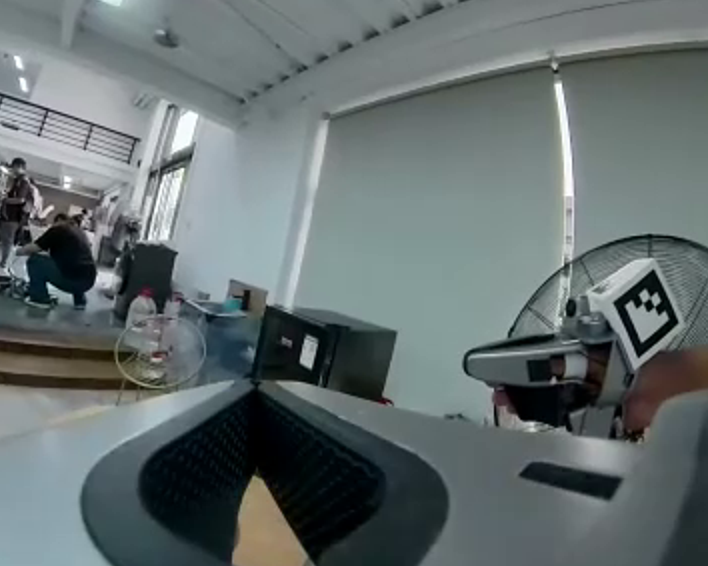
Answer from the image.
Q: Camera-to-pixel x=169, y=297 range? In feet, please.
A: Roughly 9.2 ft.
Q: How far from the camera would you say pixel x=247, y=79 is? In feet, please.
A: Roughly 7.5 ft.
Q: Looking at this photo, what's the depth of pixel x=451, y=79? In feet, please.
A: Roughly 5.6 ft.
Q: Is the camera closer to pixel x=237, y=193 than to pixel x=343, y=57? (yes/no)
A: No.
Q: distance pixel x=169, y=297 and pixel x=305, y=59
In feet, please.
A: Roughly 8.9 ft.
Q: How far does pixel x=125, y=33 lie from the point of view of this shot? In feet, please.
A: Roughly 4.7 ft.
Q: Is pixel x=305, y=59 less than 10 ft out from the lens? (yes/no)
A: Yes.
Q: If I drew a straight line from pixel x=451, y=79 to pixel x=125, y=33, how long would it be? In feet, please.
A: Roughly 8.5 ft.
